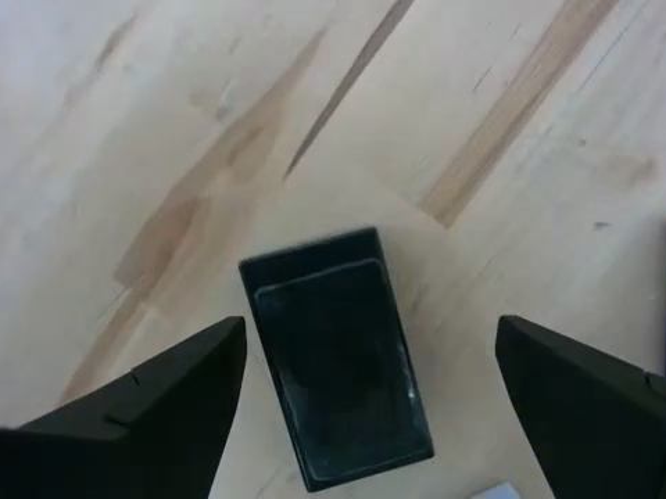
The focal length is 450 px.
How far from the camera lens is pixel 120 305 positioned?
0.12 m

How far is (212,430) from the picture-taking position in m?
0.08

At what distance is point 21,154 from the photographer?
0.387 feet

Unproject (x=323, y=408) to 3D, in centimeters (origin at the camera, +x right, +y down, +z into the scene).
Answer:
(-0.2, 3.9, 10.8)

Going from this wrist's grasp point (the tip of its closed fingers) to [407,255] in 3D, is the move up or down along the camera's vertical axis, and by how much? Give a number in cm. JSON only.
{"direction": "up", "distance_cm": 1.8}

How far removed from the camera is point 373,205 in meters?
0.12

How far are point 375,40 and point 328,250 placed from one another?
5.7 centimetres

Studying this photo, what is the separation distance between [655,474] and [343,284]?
0.07 m

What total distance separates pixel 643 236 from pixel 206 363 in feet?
0.40

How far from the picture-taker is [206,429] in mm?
81

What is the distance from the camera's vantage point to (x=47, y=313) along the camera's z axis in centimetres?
12.2

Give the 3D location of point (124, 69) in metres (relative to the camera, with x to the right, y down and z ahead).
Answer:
(-0.054, -0.047, 0.117)

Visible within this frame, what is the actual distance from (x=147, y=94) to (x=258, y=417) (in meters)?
0.09

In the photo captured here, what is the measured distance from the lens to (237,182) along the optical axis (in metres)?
0.12

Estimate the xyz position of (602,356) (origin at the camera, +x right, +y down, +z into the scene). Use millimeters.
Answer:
(50, 20, 81)

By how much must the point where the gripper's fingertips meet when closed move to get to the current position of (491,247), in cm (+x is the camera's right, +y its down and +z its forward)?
(3.3, -2.1, 1.4)

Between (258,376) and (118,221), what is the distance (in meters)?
0.06

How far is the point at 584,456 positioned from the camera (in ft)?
0.25

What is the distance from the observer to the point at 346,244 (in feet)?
0.35

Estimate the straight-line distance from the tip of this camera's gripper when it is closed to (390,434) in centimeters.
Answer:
2.6

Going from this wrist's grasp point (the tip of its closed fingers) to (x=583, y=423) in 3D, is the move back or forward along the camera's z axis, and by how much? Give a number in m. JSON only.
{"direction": "back", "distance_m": 0.034}
